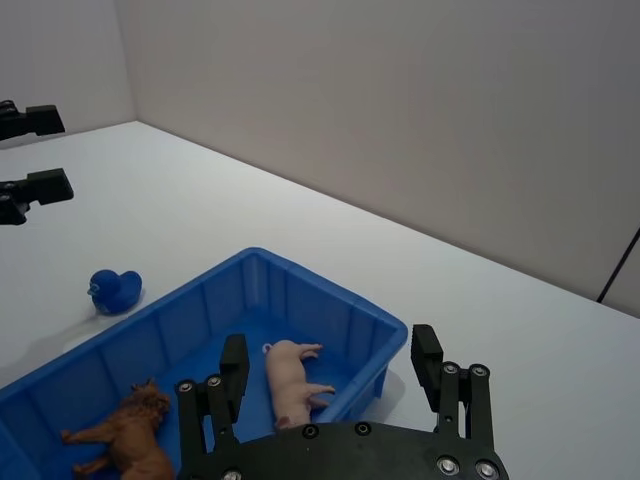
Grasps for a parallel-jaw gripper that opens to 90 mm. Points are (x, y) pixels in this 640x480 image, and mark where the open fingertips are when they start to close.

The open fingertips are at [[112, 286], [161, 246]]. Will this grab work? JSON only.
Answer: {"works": false, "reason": "finger_hits_object"}

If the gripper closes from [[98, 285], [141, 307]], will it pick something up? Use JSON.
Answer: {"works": true}

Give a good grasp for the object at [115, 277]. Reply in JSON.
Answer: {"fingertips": [[87, 320], [148, 272]]}

